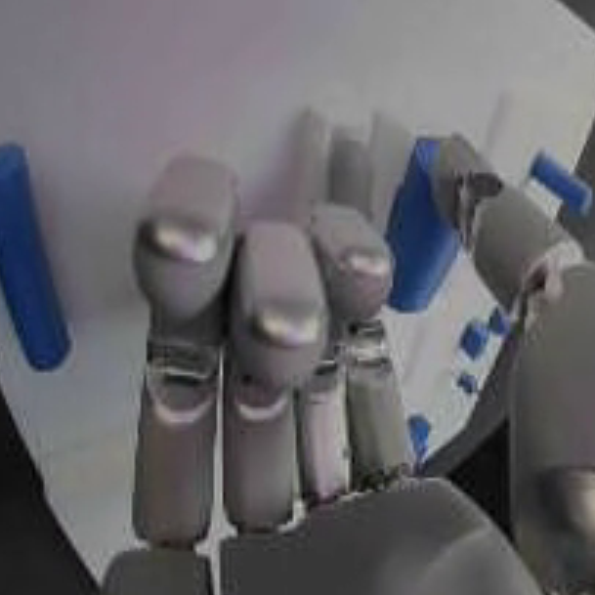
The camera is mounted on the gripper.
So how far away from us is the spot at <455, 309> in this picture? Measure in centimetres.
25.0 centimetres.
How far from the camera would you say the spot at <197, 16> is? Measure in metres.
0.094 metres.
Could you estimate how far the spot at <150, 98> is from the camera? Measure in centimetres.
10.0 centimetres.
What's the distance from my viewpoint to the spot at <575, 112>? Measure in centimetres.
21.7 centimetres.
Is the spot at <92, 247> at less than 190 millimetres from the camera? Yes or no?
Yes.
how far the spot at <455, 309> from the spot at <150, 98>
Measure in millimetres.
216 millimetres.
